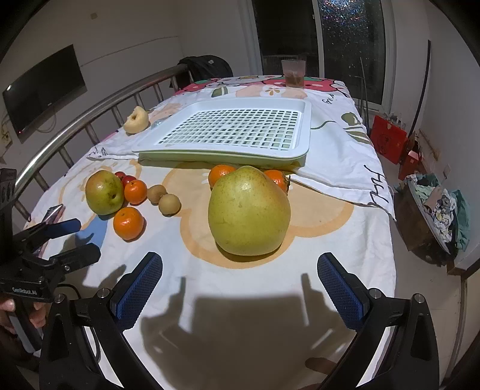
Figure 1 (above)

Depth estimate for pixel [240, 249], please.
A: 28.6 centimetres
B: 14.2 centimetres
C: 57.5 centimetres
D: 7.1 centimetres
B
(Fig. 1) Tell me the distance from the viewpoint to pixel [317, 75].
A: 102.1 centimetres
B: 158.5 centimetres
B
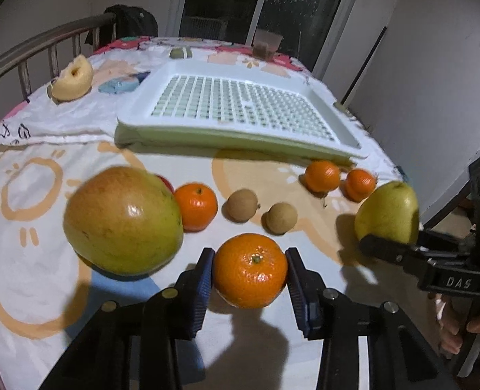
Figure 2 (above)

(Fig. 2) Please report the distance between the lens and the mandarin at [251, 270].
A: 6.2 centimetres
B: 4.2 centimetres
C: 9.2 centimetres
C
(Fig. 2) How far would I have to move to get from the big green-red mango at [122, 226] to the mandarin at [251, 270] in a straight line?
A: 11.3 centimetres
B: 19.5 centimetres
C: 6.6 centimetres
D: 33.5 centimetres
C
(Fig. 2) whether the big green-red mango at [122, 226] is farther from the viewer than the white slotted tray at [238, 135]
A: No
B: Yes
A
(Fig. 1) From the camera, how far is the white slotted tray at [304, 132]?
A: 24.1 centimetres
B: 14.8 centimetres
A
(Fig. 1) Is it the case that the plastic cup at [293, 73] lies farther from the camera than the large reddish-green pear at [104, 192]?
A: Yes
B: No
A
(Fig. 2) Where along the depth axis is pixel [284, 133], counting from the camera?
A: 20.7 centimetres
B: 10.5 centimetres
A
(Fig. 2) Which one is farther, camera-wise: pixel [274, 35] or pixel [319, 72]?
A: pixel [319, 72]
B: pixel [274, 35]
A
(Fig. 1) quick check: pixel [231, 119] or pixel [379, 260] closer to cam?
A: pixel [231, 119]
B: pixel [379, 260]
B
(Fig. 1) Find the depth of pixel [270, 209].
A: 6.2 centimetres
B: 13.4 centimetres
B
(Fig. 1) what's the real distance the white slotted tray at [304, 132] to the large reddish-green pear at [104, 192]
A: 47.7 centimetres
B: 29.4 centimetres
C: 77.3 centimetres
B
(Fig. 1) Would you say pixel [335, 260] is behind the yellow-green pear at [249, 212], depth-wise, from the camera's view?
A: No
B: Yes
A
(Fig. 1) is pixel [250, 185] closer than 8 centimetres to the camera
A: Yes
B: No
B
